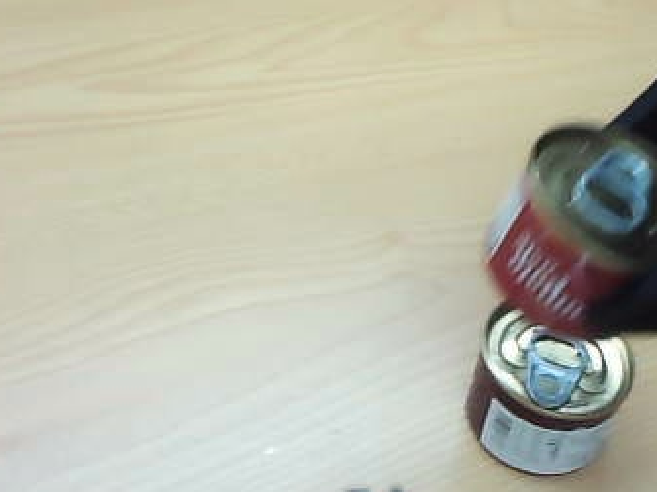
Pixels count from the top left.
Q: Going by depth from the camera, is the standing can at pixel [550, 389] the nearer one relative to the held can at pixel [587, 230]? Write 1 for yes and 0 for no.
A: 0
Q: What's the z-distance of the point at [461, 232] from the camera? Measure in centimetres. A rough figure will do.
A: 41 centimetres
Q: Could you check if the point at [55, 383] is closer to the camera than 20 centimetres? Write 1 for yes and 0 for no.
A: 0
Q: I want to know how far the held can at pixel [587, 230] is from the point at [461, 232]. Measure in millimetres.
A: 159 millimetres
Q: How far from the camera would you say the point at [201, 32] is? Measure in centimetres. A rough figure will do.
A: 51 centimetres
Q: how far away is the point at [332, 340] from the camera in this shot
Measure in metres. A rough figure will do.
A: 0.36 metres
